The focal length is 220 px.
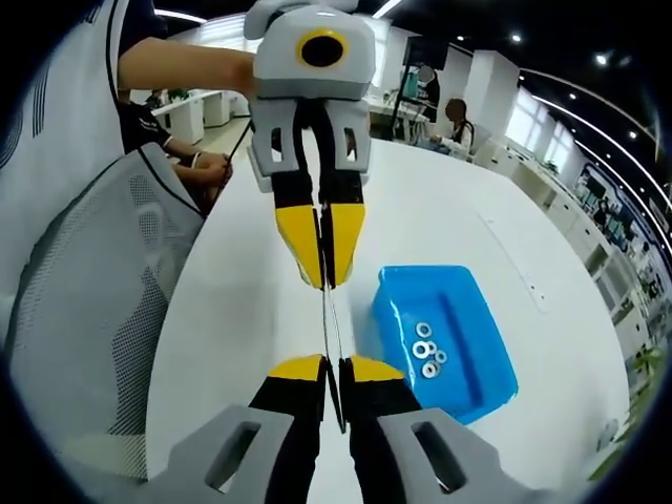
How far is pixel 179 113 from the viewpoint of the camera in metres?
2.043

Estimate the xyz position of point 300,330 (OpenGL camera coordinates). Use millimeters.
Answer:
(-37, -74, -217)

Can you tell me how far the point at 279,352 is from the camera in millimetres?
196

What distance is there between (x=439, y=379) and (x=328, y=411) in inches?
4.67

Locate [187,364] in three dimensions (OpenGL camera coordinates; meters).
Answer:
(-0.148, -0.106, -0.164)

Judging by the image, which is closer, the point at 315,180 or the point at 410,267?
the point at 410,267

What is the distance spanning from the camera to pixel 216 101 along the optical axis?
2.656 meters

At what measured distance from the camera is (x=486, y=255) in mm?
355

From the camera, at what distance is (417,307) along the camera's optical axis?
253mm

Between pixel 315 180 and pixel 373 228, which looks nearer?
pixel 373 228

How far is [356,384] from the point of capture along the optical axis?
79 millimetres

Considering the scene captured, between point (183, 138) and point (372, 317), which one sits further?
point (183, 138)

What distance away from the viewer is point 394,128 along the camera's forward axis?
6.374 feet

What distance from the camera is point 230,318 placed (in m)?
0.210

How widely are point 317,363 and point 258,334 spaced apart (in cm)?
13.5

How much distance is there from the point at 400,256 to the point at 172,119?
3.633 m

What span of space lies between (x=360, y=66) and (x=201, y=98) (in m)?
3.708

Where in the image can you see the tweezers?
(327,311)
